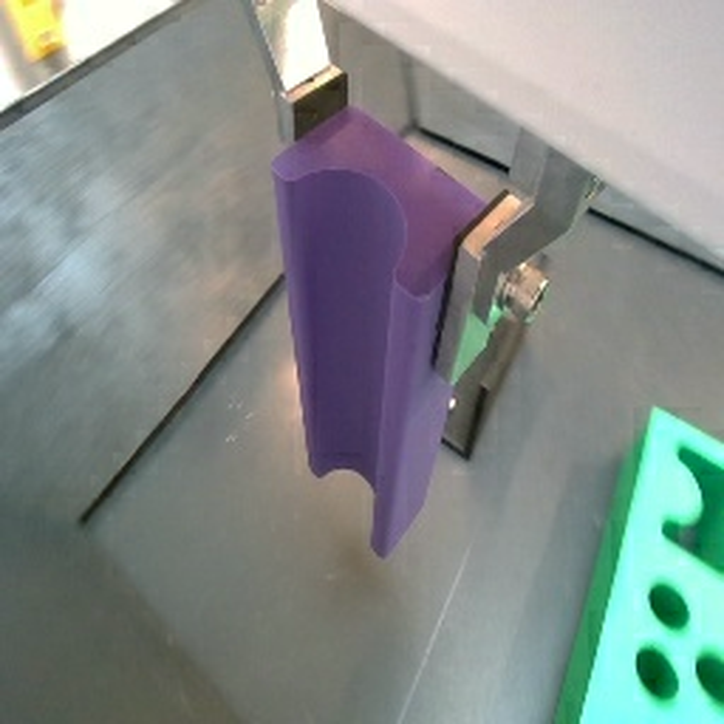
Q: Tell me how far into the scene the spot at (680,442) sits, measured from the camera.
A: It's 30.2 cm away.
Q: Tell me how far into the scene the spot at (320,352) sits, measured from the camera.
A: It's 18.6 cm away.
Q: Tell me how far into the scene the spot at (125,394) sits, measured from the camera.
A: It's 35.6 cm away.
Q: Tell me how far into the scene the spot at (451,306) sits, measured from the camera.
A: It's 11.8 cm away.
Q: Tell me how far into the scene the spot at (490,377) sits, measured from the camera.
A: It's 31.1 cm away.
